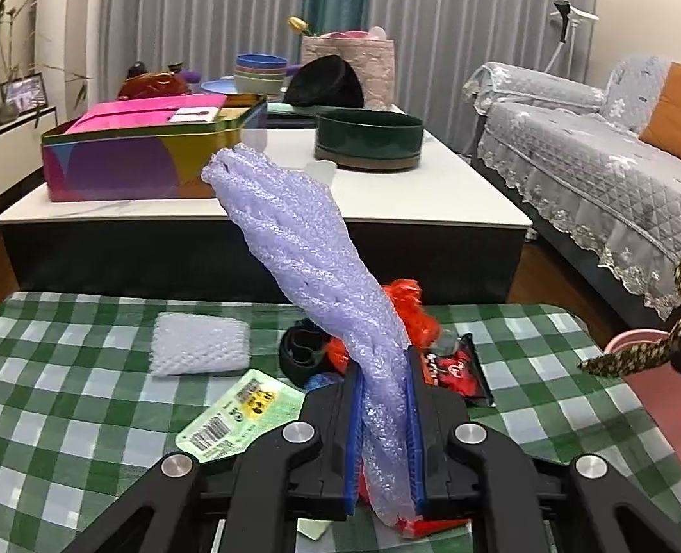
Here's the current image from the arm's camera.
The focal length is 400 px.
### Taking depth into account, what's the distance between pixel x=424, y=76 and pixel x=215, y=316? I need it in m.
2.043 meters

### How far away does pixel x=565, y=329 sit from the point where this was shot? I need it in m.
0.372 meters

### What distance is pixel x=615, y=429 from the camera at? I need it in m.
0.254 meters

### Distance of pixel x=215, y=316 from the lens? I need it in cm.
33.5 centimeters

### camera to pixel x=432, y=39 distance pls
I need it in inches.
71.7 inches

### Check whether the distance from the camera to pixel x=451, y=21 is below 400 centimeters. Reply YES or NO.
YES

